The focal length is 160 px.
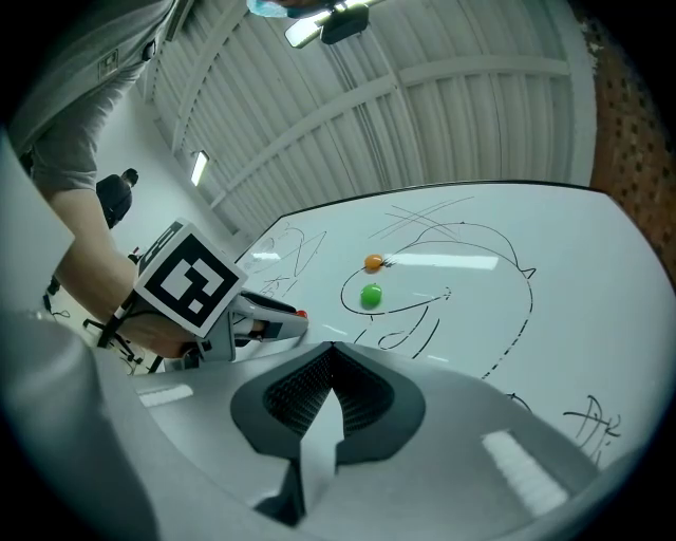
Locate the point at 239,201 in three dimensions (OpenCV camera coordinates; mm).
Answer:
(-1742, -1134, 2422)

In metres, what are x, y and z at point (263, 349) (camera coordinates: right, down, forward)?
(-0.122, 0.135, 0.229)

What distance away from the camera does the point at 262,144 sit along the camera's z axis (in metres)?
1.550

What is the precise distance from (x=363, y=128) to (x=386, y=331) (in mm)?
1638

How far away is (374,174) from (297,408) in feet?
5.752

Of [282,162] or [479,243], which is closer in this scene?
[479,243]

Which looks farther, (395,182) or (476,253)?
(395,182)

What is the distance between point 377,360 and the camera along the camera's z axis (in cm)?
8.0

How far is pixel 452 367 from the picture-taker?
11.5cm

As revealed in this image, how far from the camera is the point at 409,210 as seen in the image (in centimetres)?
32.1

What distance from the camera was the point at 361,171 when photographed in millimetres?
1481

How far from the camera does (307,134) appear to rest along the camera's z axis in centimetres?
134.3

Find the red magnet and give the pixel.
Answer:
(302, 313)

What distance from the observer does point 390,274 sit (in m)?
0.229

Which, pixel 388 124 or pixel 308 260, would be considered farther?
pixel 388 124

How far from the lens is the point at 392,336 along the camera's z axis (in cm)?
16.5

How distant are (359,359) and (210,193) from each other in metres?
3.856

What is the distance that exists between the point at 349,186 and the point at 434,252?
1.678 metres
